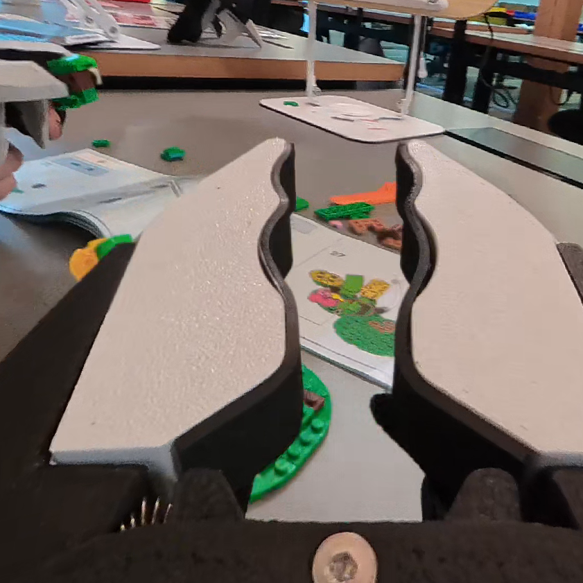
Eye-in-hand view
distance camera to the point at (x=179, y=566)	6 centimetres.
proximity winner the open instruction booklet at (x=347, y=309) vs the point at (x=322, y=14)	The open instruction booklet at (x=347, y=309).
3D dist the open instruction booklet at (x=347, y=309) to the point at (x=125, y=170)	26 centimetres.
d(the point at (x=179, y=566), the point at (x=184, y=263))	5 centimetres.
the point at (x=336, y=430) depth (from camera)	24 centimetres.
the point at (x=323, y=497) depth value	21 centimetres.
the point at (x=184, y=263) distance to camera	9 centimetres.
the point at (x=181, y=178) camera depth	43 centimetres.
